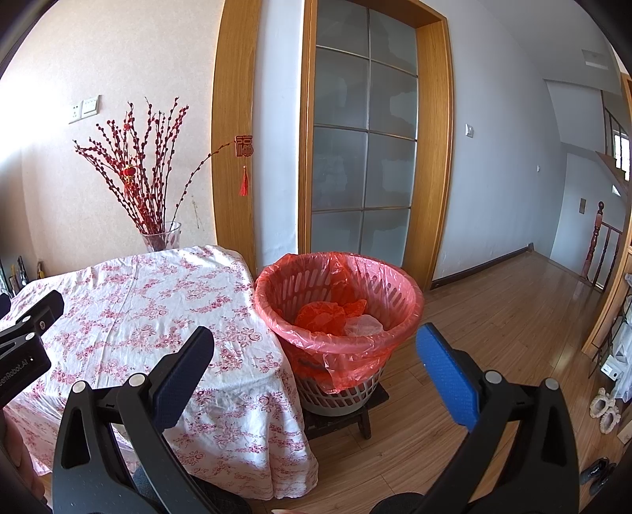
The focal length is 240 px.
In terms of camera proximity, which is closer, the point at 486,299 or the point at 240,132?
the point at 240,132

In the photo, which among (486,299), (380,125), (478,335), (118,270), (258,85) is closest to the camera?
(118,270)

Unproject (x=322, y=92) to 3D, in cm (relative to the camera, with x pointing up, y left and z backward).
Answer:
(93.4, -4.2, -116.4)

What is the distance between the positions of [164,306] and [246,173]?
465 mm

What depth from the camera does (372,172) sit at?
58.69 inches

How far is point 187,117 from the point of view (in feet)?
2.396

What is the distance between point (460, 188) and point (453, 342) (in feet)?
3.437

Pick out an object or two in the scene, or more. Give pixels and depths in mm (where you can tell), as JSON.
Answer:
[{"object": "clear film wrapper", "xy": [362, 324]}, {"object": "low dark wooden stool", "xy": [357, 415]}, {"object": "red bag", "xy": [339, 348], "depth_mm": 281}]

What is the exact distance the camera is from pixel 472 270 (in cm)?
192.8

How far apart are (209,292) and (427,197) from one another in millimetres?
1548

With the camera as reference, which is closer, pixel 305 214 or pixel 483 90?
pixel 305 214

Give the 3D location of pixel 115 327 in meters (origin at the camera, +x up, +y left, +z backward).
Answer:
(-0.110, 0.314, -0.275)

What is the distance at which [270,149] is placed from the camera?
35.99 inches

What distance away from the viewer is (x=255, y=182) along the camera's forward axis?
94.6cm

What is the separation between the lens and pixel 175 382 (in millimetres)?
69

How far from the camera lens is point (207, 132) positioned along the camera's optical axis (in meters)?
0.788

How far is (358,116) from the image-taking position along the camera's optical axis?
130.0 cm

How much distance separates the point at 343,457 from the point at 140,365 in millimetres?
806
